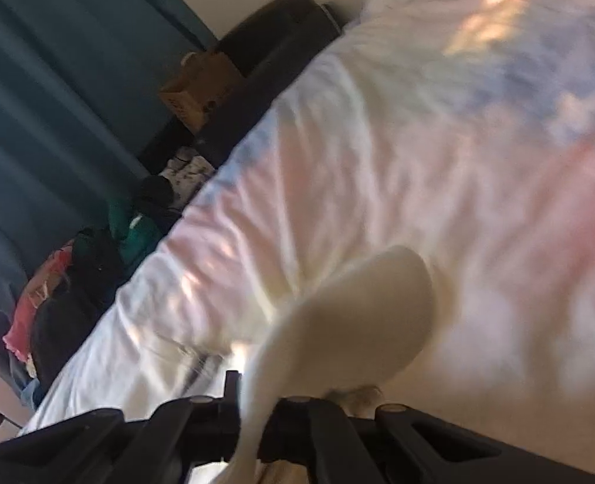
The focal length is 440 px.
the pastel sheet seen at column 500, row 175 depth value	0.313 metres
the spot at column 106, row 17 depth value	1.445 metres
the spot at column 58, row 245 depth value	1.408 metres
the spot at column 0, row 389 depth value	1.153 metres
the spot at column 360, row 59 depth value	0.613 metres
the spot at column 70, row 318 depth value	0.980 metres
